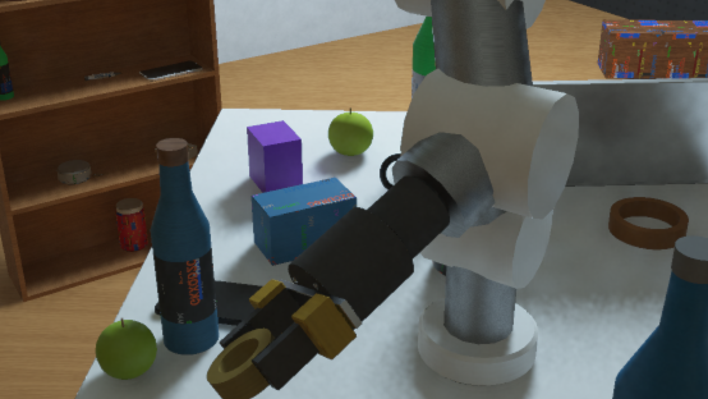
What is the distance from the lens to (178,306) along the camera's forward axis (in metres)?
0.936

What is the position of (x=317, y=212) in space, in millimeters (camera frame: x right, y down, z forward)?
(-45, 16, 1116)

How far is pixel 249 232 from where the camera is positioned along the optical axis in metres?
1.195

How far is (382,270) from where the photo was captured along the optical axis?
2.009 ft

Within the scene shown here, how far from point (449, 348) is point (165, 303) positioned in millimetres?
294

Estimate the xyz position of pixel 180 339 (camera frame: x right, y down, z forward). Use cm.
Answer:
(-18.2, 14.7, 95.6)

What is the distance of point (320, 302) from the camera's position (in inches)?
22.74

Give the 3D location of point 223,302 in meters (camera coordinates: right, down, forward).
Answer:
(-0.149, 0.117, 1.037)

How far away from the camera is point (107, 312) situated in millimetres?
2313

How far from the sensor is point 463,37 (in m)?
0.677

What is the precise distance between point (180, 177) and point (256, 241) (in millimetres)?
286

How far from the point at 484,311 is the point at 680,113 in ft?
1.567

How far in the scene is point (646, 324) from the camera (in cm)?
101.3

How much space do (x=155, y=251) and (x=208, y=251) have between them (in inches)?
2.12

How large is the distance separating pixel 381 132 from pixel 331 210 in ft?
1.259

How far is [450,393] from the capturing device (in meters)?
0.911

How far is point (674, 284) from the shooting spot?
58.1 cm
